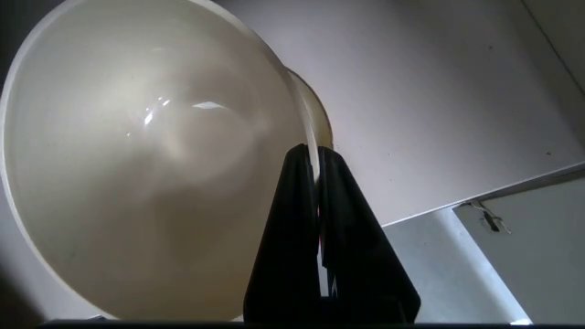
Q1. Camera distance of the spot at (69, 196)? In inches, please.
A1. The spot at (69, 196) appears at a camera distance of 6.3 inches.

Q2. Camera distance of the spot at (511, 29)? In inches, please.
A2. The spot at (511, 29) appears at a camera distance of 8.8 inches.

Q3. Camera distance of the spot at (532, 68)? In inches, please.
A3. The spot at (532, 68) appears at a camera distance of 8.5 inches.

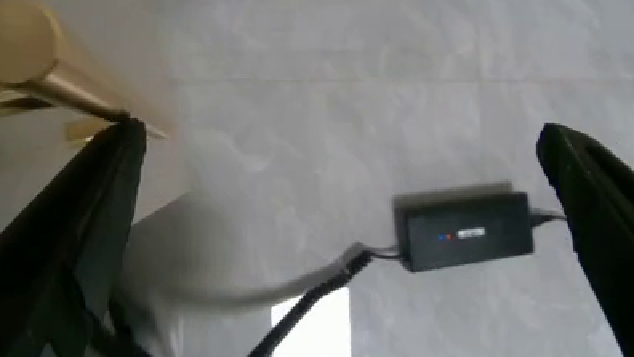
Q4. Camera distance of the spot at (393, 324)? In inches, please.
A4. The spot at (393, 324) appears at a camera distance of 33.8 inches.

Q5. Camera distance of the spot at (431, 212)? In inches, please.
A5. The spot at (431, 212) appears at a camera distance of 32.5 inches.

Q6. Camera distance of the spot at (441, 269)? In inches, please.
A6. The spot at (441, 269) appears at a camera distance of 34.1 inches.

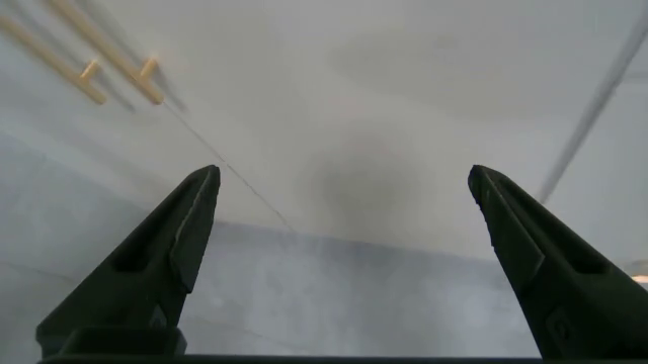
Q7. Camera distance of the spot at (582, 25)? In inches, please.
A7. The spot at (582, 25) appears at a camera distance of 7.5 inches.

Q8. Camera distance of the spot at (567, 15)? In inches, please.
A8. The spot at (567, 15) appears at a camera distance of 7.5 inches.

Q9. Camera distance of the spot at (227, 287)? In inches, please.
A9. The spot at (227, 287) appears at a camera distance of 34.7 inches.

